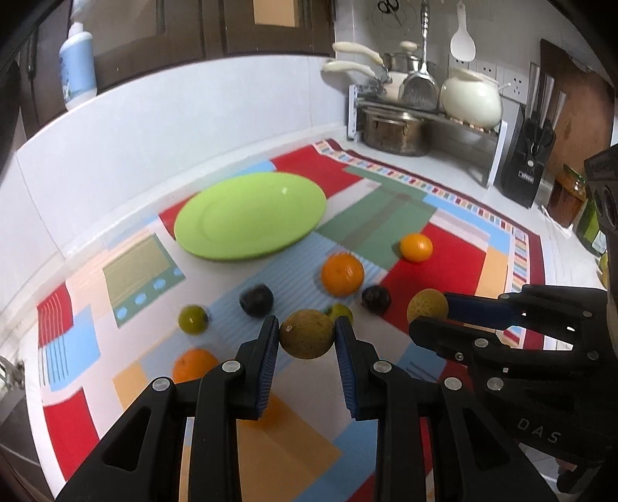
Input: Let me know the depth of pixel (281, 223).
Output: about 0.305 m
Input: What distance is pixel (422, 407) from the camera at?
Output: about 0.063 m
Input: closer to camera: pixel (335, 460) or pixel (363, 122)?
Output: pixel (335, 460)
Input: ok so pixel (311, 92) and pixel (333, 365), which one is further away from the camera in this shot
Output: pixel (311, 92)
